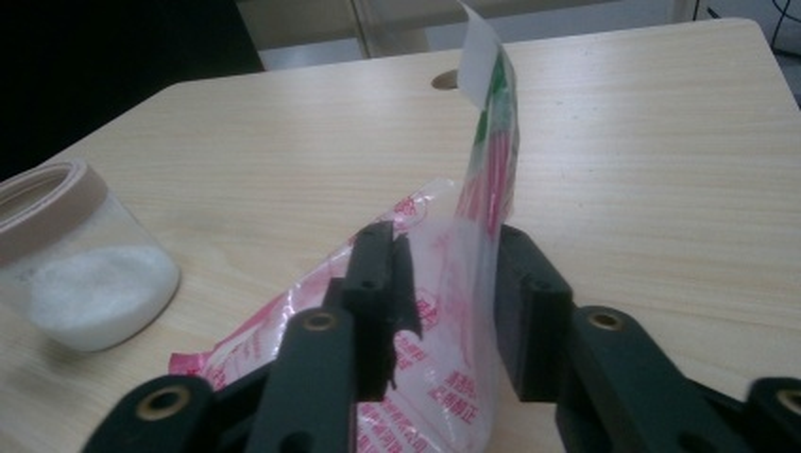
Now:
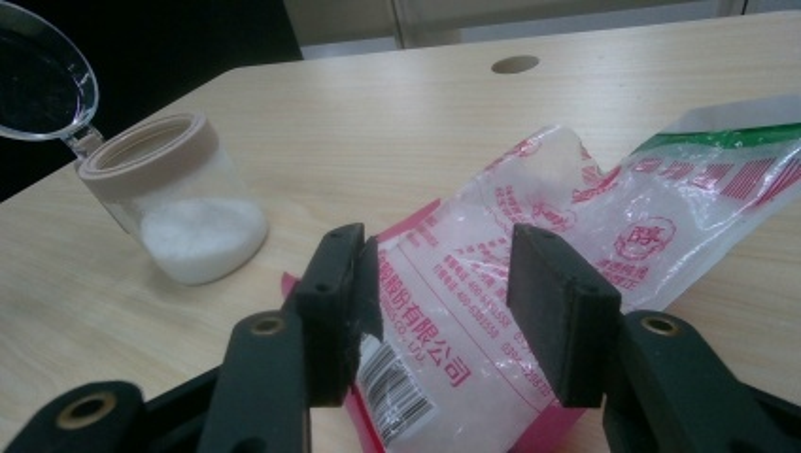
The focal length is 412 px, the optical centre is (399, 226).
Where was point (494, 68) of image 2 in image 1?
[433, 84]
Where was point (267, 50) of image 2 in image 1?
[222, 57]
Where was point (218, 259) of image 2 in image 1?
[114, 324]
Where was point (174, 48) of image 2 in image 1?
[117, 60]
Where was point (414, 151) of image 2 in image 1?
[343, 183]
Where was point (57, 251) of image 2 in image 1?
out of view
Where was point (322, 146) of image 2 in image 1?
[250, 176]
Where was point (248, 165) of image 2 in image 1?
[172, 199]
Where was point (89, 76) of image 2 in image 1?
out of view
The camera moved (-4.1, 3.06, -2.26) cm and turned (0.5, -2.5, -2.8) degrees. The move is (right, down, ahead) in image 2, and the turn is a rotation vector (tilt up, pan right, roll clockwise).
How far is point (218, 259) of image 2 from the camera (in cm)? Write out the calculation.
Match in image 1: (114, 324)
Lens distortion: small
Without the rotation = (114, 324) rotated by (-0.5, 2.5, 2.8) degrees = (135, 312)
Parallax in x = 135 - 218 = -83 px
Pixels from centre = 135 - 399 = -264 px
Depth = (focal length × move right - pixels from centre × move ahead) / parallax = (412 × (-4.1) - (-264) × (-2.26)) / (-83) = (-1689.2 - 596.64) / (-83) = -2285.84 / (-83) = 27.5 cm
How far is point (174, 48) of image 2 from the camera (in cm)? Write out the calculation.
Match in image 1: (117, 60)
Lens distortion: small
Without the rotation = (117, 60) rotated by (-0.5, 2.5, 2.8) degrees = (152, 56)
Parallax in x = 152 - 174 = -22 px
Pixels from centre = 152 - 399 = -247 px
Depth = (focal length × move right - pixels from centre × move ahead) / parallax = (412 × (-4.1) - (-247) × (-2.26)) / (-22) = (-1689.2 - 558.22) / (-22) = -2247.42 / (-22) = 102.2 cm
